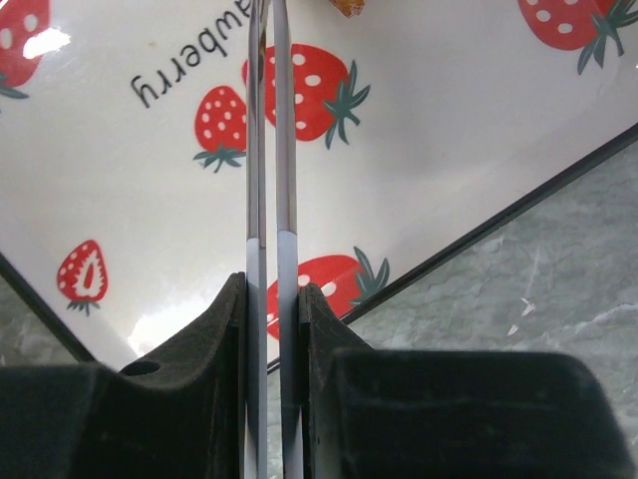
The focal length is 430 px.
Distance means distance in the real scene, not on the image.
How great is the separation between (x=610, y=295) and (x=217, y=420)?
0.256m

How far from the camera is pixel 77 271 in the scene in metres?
0.248

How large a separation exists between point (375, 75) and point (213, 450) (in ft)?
0.652

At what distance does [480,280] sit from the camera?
0.249m

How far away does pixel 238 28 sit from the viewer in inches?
8.45

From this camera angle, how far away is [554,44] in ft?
0.701

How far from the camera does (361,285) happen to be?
0.242 m

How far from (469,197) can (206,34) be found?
15.9 cm

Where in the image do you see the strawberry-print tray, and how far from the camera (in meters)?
[466, 120], 0.224 meters

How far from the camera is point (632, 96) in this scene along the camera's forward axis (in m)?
0.212

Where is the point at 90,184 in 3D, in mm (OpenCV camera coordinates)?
(-129, -31, 235)

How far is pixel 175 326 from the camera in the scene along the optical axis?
256mm

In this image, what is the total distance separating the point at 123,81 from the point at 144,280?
0.364 ft

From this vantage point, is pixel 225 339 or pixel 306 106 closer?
pixel 225 339

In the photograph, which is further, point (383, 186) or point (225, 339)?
point (383, 186)

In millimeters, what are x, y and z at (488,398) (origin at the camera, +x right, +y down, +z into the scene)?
(13, 12, 33)

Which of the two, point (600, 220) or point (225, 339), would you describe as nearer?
point (225, 339)

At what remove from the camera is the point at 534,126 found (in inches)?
8.77
